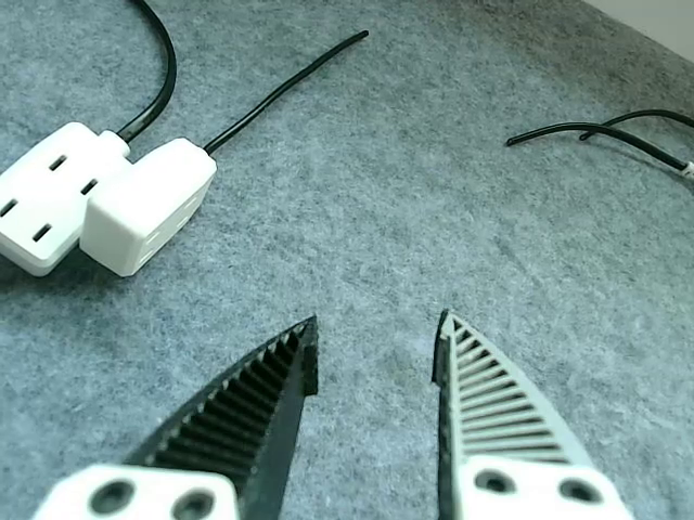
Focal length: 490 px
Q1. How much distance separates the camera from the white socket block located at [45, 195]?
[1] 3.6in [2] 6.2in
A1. 2

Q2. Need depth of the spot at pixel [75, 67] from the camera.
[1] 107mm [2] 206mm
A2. 2

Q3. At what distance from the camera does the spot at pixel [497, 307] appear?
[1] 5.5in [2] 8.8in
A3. 2

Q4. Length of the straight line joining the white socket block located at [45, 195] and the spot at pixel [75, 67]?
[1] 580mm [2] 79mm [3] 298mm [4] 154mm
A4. 2

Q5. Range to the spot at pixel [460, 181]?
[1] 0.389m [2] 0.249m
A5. 2

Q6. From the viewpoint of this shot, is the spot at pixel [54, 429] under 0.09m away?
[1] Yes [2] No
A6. 2

